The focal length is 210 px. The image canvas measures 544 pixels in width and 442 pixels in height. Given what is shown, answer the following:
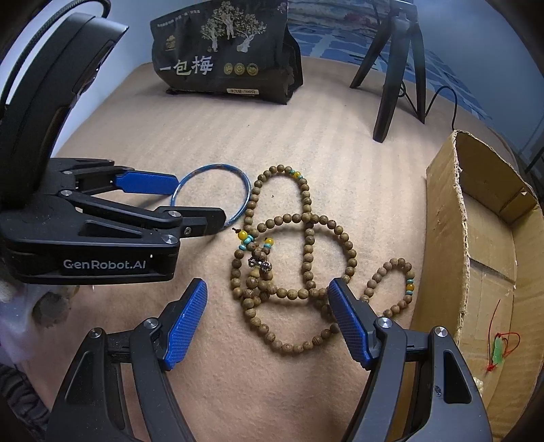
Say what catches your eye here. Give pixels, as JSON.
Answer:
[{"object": "bangle", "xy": [212, 167]}, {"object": "open cardboard box", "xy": [489, 238]}, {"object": "necklace", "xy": [306, 258]}]

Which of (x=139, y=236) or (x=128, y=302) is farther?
(x=128, y=302)

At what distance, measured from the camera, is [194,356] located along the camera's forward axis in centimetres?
11.3

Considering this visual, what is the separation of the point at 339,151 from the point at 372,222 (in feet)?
0.262

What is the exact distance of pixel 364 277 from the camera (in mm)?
129

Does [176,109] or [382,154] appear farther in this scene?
[176,109]

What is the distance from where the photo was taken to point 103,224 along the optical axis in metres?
0.061

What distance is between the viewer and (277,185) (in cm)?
16.9

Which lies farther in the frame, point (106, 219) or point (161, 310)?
point (161, 310)

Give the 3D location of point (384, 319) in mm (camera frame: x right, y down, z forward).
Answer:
(49, 40, 72)

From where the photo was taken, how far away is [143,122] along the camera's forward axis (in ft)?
0.801

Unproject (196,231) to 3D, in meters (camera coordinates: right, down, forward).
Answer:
(-0.041, 0.003, 0.116)

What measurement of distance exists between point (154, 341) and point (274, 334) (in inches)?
2.93

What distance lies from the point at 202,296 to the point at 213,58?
281mm

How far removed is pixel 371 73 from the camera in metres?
0.281

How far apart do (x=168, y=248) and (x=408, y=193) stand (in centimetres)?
19.0

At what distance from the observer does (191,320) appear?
88 millimetres

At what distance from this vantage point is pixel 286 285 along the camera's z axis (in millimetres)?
132
